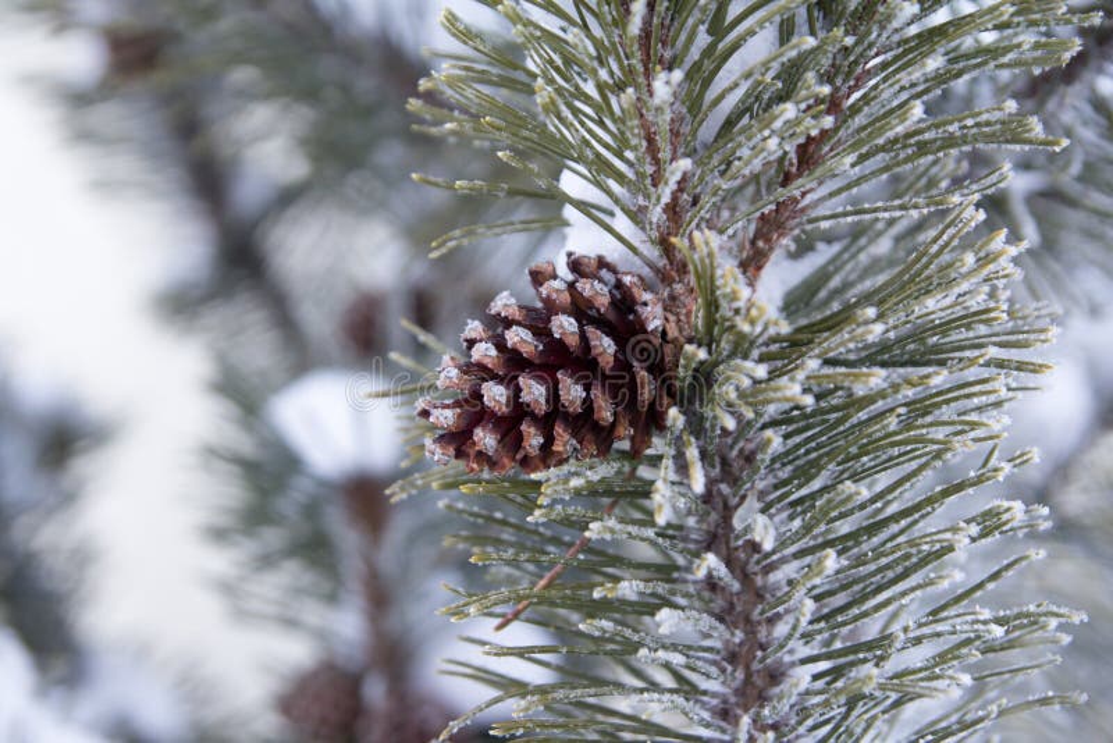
Side to side, the width of the pine cone near column 557, row 373 is about 1.2 inches.
At full length, the pine cone near column 557, row 373 measures close to 1.8 inches.
The distance between the lens and the pine cone near column 557, row 373 is 8.2 inches.
